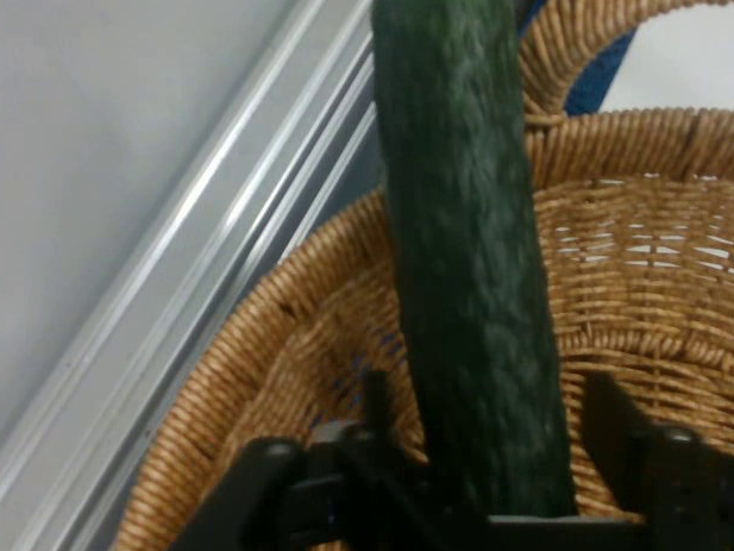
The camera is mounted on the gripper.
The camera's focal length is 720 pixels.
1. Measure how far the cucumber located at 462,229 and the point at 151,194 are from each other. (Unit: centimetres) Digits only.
24.0
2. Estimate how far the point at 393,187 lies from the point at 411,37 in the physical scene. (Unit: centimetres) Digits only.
3.3
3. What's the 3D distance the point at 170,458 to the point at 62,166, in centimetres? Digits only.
16.1
